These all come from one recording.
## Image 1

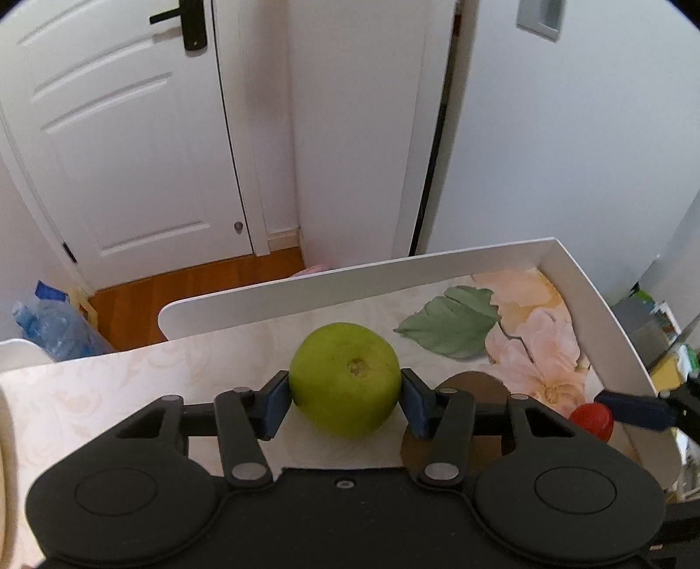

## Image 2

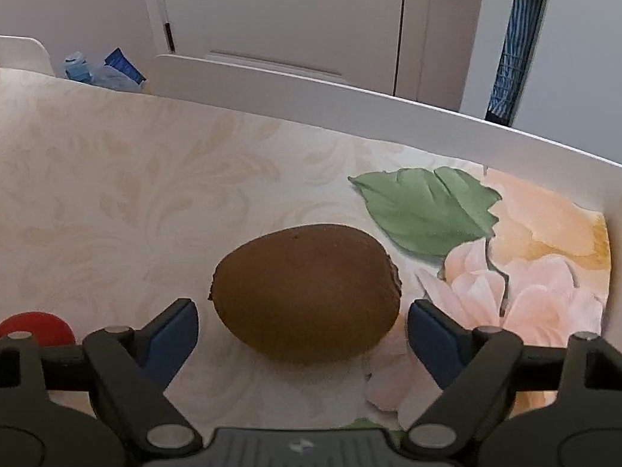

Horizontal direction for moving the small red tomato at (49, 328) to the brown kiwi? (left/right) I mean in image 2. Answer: right
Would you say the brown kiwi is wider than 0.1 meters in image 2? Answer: no
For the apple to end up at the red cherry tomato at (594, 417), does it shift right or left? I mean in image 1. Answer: right
